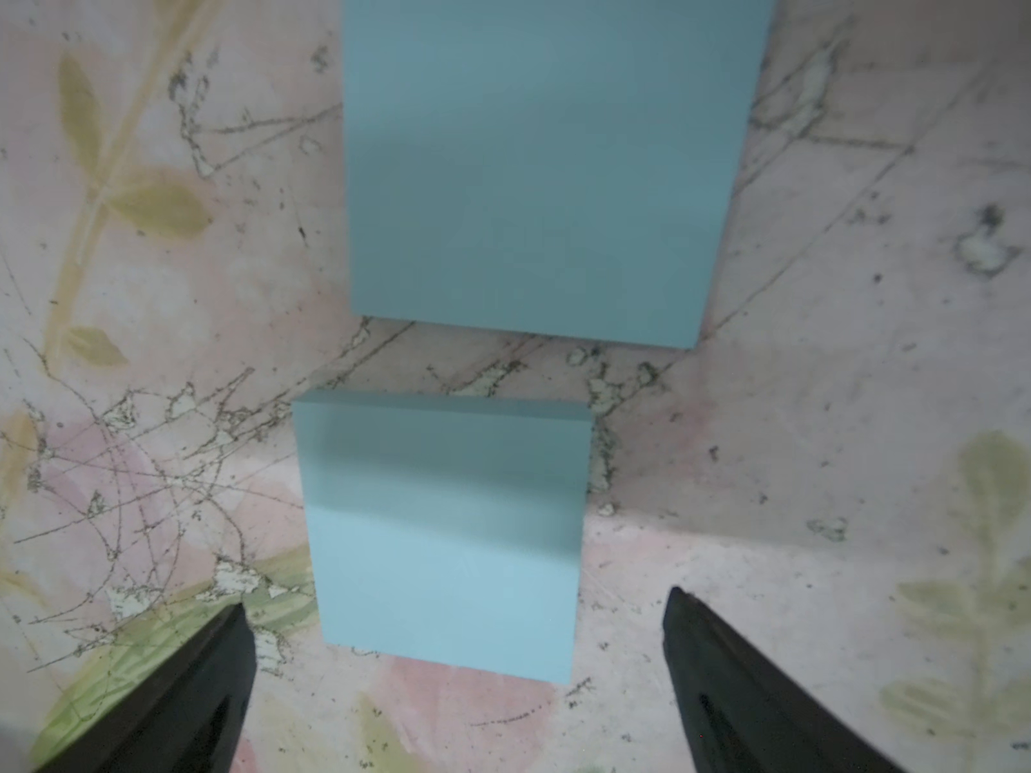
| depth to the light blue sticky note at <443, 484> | 113 mm |
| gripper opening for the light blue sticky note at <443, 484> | 75 mm |
